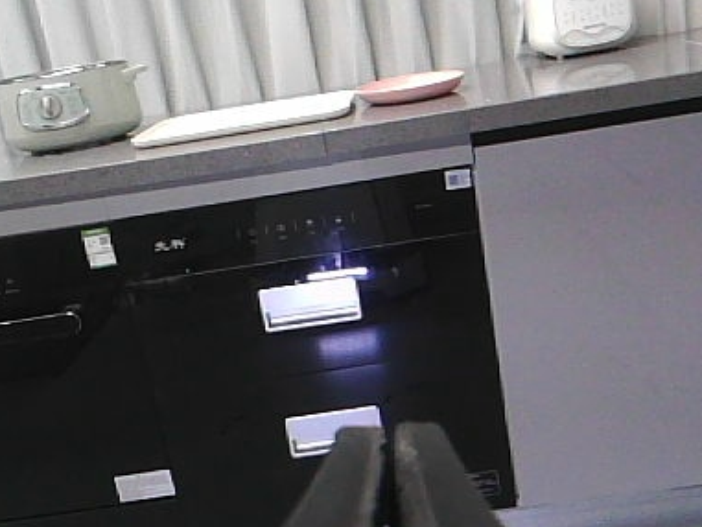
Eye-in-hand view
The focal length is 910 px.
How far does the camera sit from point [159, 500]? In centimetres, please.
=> 165.4
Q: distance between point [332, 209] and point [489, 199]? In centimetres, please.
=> 25.2
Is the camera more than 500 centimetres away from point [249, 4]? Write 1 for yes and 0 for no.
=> 0
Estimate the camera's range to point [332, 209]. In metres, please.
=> 1.475
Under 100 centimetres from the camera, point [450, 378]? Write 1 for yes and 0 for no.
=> 0
